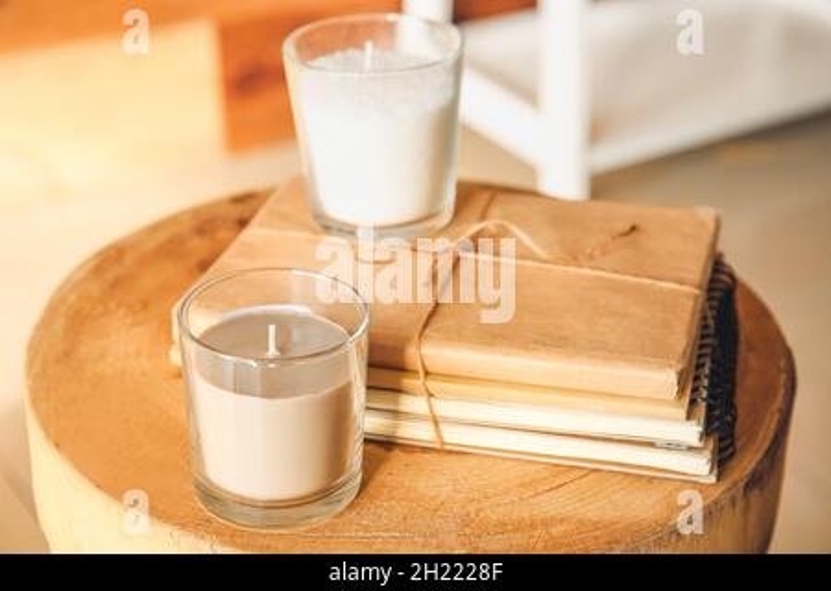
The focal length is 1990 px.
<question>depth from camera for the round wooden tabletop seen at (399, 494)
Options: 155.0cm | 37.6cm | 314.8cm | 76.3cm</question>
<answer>76.3cm</answer>
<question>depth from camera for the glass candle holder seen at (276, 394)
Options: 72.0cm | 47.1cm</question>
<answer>72.0cm</answer>
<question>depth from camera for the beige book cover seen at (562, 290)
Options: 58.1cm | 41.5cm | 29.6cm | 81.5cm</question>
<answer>81.5cm</answer>
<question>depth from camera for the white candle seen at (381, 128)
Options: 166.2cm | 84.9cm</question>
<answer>84.9cm</answer>
